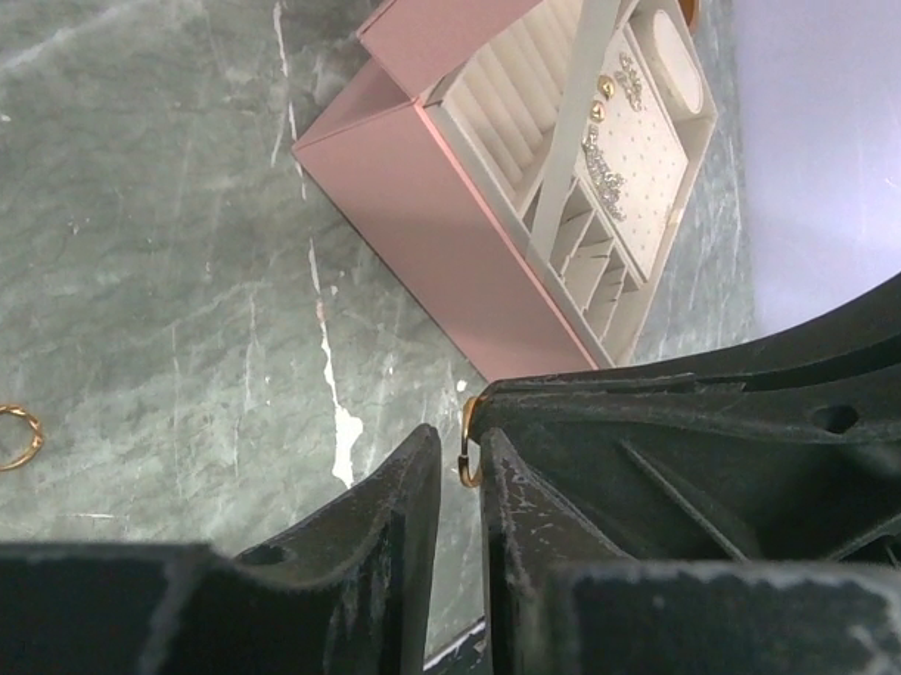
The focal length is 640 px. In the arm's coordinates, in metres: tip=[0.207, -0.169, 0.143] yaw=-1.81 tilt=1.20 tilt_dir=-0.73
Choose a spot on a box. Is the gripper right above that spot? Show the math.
Box: pixel (457, 151)
Going straight down, the gripper lands at: (185, 419)
Offset right in the image ≈ 0.058 m
Offset up in the image ≈ 0.101 m
Image right, in the arm's axes = (cos(yaw), sin(yaw)) = (cos(-1.81), sin(-1.81)) = (-0.237, -0.972)
Image up, in the arm's axes = (-sin(yaw), cos(yaw)) = (0.972, -0.237)
Move = offset right × image right + offset up × image up = 0.058 × (-0.237, -0.972) + 0.101 × (0.972, -0.237) = (0.084, -0.080) m
New position = tip + move = (0.207, -0.169) + (0.084, -0.080) = (0.291, -0.249) m
Length of the move = √(0.084² + (-0.080)²) = 0.116 m
Lined up (within 0.02 m)? 0.116 ≥ 0.02, so no
